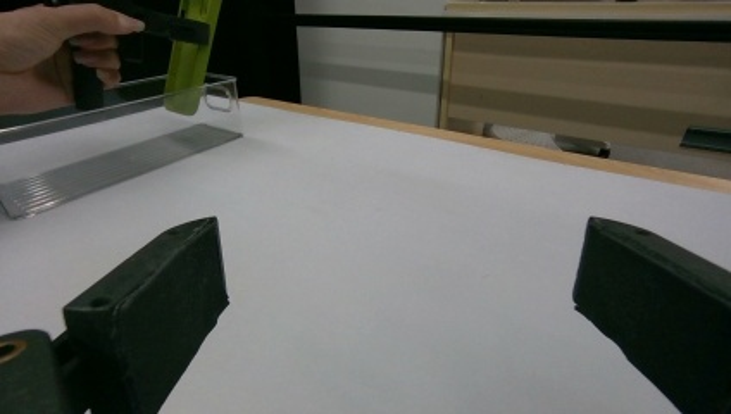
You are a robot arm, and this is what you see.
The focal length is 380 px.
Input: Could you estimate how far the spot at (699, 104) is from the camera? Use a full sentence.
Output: The camera is separated from the spot at (699, 104) by 111 cm.
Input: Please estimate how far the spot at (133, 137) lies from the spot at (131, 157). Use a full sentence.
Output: The distance separating the spot at (133, 137) and the spot at (131, 157) is roughly 2 cm.
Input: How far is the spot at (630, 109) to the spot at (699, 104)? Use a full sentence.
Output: The real-world distance between the spot at (630, 109) and the spot at (699, 104) is approximately 17 cm.
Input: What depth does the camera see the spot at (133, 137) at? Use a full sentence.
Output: The spot at (133, 137) is at a depth of 37 cm.
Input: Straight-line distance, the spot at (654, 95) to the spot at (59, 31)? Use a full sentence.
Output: Going straight from the spot at (654, 95) to the spot at (59, 31) covers 144 cm.
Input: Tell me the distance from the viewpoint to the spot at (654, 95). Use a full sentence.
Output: The distance from the camera to the spot at (654, 95) is 116 cm.
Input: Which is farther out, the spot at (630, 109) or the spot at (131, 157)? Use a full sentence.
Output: Comparing how far the spot at (630, 109) and the spot at (131, 157) are from the camera, the farther is the spot at (630, 109).
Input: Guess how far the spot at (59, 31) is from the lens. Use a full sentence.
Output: The spot at (59, 31) lies at roughly 31 cm from the camera.
